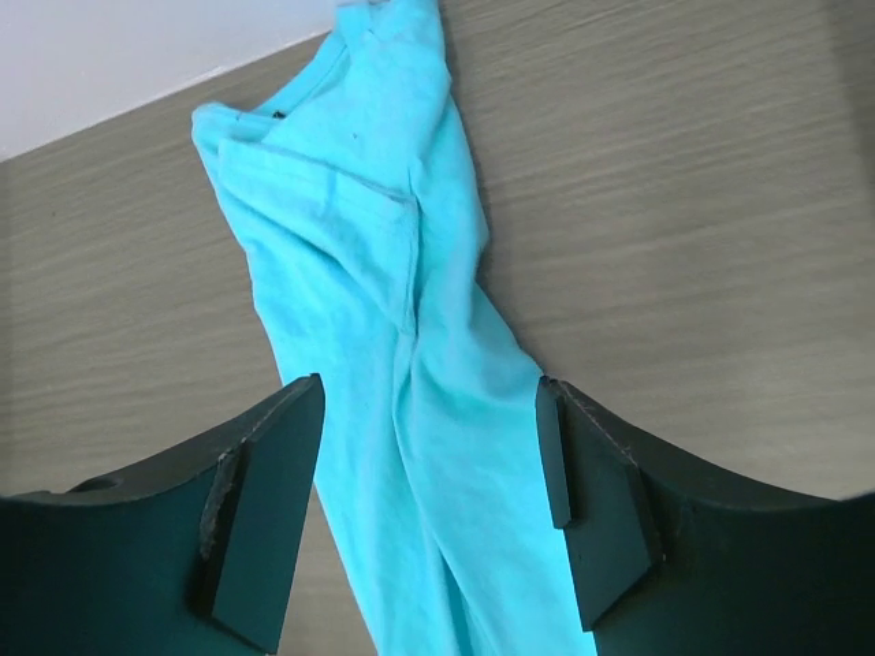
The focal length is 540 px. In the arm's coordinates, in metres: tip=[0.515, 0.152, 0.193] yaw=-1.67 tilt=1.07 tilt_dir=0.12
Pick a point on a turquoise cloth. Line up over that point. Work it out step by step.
Turquoise cloth: at (345, 183)
Going straight down, the gripper lands at: (537, 402)
Offset right in the image ≈ -0.115 m
Offset up in the image ≈ 0.136 m
Image right, in the arm's axes = (cos(yaw), sin(yaw)) = (cos(-1.67), sin(-1.67)) = (-0.099, -0.995)
Image up, in the arm's axes = (-sin(yaw), cos(yaw)) = (0.995, -0.099)
Move = offset right × image right + offset up × image up = -0.115 × (-0.099, -0.995) + 0.136 × (0.995, -0.099) = (0.147, 0.101) m
Goal = tip + move = (0.515, 0.152) + (0.147, 0.101) = (0.662, 0.253) m
Distance to move = √(0.147² + 0.101²) = 0.178 m
Lined up before moving (within 0.02 m)? 0.178 ≥ 0.02, so no
